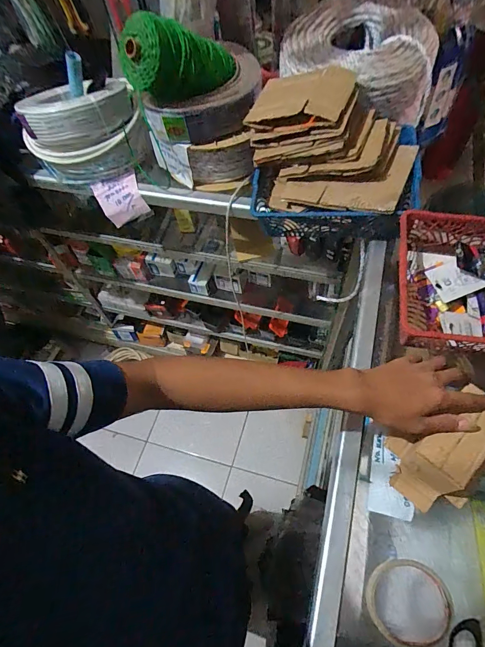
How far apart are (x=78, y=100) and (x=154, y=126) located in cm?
16.5

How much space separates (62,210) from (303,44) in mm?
750

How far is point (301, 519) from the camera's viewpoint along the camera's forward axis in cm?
74.6

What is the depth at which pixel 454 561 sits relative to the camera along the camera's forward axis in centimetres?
49.2

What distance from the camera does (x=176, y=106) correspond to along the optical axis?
27.22 inches

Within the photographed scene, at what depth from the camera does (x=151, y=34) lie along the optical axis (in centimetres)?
59.8

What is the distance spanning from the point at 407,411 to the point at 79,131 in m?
0.80

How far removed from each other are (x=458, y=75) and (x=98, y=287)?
4.760ft

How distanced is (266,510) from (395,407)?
1.16m

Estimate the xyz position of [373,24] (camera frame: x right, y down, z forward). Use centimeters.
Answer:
(27.2, -61.2, 75.7)

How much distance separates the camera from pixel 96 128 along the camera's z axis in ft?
2.52

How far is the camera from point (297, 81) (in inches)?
25.11

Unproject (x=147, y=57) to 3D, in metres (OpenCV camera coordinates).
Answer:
(-0.155, -0.432, 0.611)

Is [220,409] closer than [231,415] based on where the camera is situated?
Yes

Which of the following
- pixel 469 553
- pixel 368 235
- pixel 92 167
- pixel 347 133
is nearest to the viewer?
pixel 469 553

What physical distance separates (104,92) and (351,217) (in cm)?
57.9

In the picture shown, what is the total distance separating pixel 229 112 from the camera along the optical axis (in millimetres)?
696

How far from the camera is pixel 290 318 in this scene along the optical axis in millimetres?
1156

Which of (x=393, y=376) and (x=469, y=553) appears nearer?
(x=393, y=376)

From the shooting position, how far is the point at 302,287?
1168 mm

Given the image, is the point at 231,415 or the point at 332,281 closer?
the point at 332,281

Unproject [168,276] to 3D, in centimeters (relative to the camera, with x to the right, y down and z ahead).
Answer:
(-25.7, -15.8, 124.9)

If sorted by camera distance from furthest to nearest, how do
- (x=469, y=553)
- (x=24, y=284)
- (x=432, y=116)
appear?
1. (x=24, y=284)
2. (x=432, y=116)
3. (x=469, y=553)
